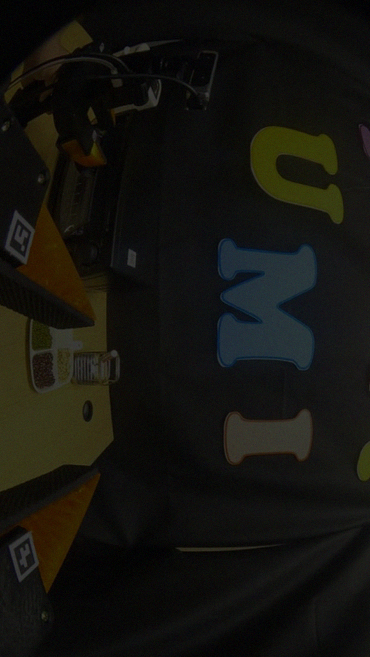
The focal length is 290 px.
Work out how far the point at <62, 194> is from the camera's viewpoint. 437 millimetres
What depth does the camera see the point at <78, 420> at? 603 millimetres
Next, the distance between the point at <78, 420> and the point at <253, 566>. 776 millimetres
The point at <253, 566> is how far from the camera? 640 millimetres
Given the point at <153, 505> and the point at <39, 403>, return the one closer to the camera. the point at <39, 403>
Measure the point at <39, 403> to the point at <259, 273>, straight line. 679 millimetres
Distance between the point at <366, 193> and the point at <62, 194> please 984 millimetres
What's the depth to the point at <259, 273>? 744 millimetres
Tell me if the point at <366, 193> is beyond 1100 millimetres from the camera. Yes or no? no
